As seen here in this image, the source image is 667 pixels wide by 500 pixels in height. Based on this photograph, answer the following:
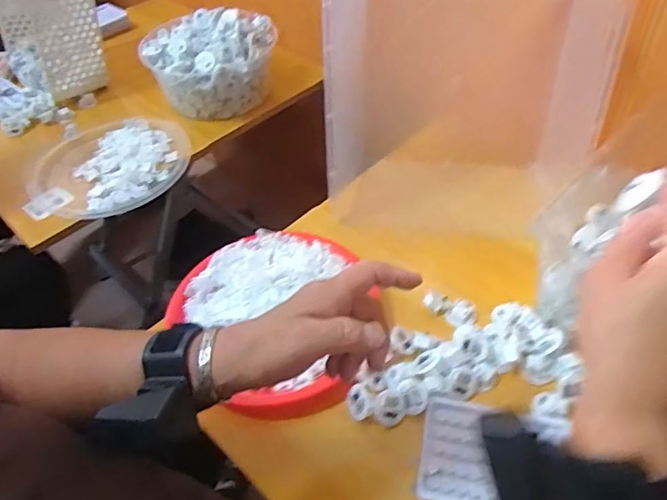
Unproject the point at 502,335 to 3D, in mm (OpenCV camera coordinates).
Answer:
(178, 90, 559)

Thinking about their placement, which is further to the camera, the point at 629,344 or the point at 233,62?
the point at 233,62

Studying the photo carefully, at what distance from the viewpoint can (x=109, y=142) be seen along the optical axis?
0.830 meters

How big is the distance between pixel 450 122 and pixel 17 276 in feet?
2.197

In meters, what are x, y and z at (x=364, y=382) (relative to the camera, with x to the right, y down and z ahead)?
(0.031, 0.132, 0.525)

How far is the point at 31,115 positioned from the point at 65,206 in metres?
0.250

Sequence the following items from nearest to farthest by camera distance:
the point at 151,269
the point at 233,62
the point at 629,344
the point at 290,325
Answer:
the point at 629,344
the point at 290,325
the point at 233,62
the point at 151,269

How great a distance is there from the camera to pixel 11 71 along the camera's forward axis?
3.203 ft

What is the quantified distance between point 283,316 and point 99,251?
1040 mm

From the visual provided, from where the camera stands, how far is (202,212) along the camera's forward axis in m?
1.343

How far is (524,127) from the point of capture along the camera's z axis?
0.744 meters

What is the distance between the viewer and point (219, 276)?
62.0 cm

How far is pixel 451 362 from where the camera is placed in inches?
20.97

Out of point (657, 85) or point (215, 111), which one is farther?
point (215, 111)

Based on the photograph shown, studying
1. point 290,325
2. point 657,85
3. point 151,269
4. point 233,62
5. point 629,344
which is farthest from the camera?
point 151,269

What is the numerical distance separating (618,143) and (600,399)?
0.471 m

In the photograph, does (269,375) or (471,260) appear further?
(471,260)

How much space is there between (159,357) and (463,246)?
0.419 m

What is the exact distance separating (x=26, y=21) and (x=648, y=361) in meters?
1.084

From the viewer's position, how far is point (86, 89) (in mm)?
927

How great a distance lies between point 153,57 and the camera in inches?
33.00

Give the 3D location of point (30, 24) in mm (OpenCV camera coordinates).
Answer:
(-545, -405, 953)

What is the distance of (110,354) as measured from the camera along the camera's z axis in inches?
15.16
